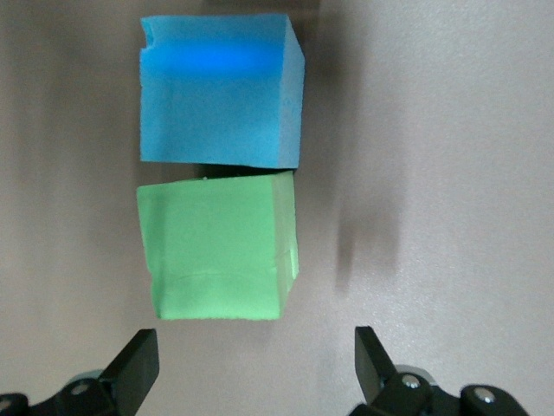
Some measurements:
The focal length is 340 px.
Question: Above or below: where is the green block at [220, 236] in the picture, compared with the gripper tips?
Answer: above

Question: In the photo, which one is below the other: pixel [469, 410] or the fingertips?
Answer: pixel [469, 410]

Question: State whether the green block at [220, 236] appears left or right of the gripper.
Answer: left

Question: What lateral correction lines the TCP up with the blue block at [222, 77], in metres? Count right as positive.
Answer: -0.01

